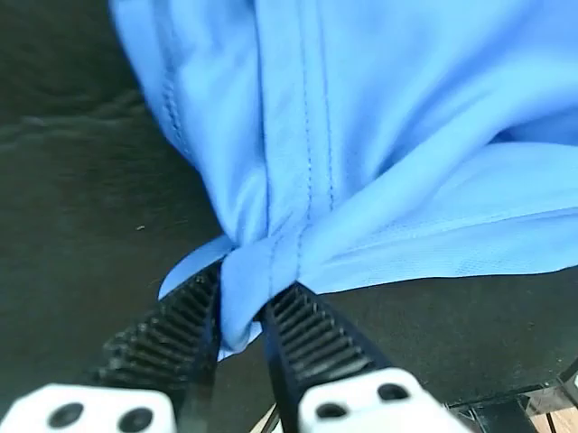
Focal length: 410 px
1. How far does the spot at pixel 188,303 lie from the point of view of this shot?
107 millimetres
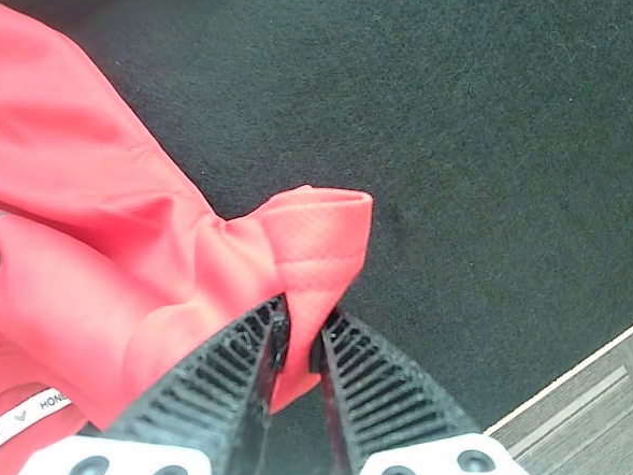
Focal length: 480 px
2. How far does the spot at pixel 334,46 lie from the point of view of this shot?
246 millimetres
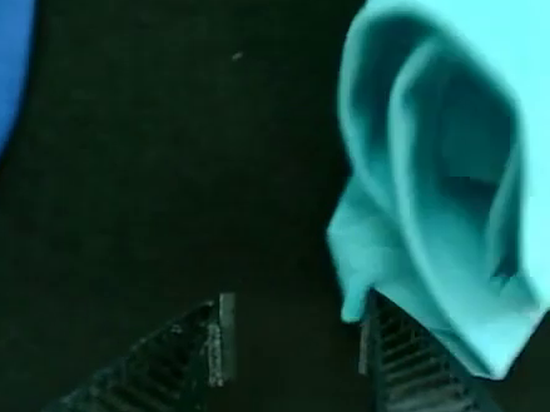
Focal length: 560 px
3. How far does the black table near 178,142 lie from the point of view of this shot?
150 millimetres
